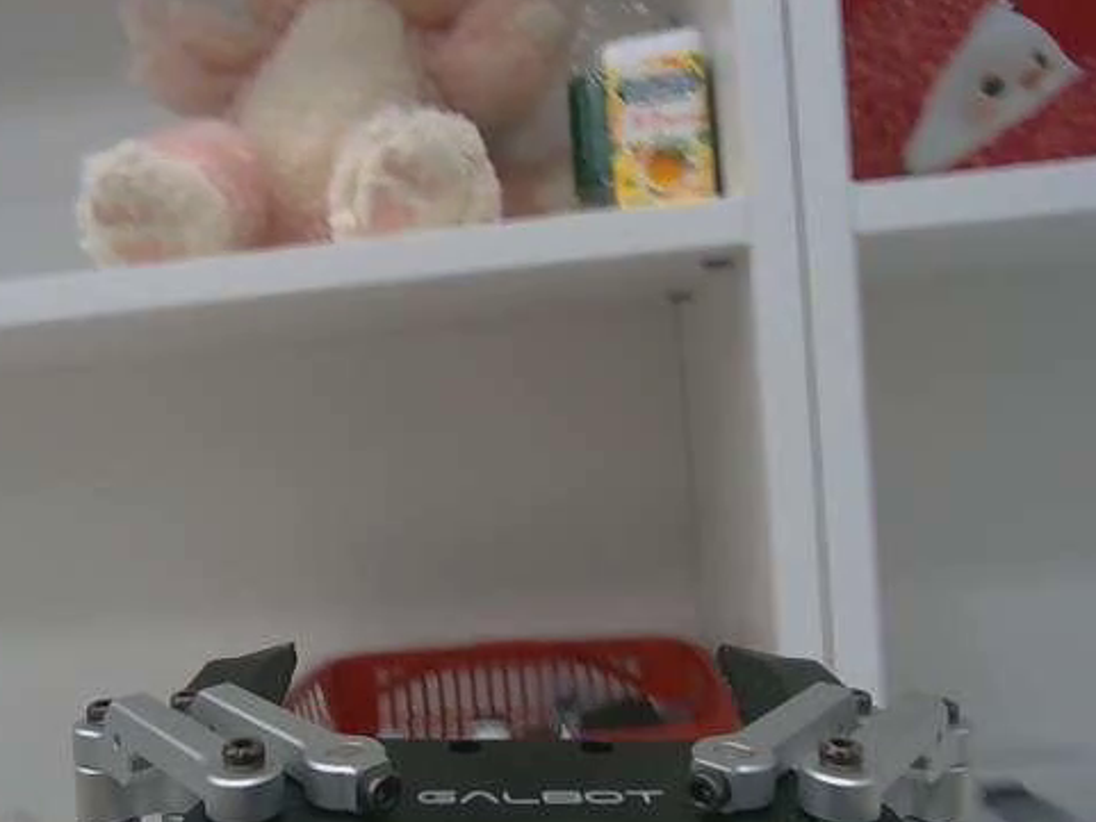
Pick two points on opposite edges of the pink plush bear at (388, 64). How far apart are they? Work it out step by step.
Real size ≈ 23.0 cm
Edges: (150, 93), (569, 43)
Size in pixels = √((569 - 150)² + (93 - 43)²) = 422 px
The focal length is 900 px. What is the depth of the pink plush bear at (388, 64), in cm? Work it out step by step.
Depth = focal length · real size / size in pixels = 900 · 23.0 / 422 = 49.1 cm
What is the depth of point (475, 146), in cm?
36.8
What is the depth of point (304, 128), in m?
0.441
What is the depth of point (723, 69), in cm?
35.5
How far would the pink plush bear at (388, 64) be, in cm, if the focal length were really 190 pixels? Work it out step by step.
Depth = focal length · real size / size in pixels = 190 · 23.0 / 422 = 10.4 cm
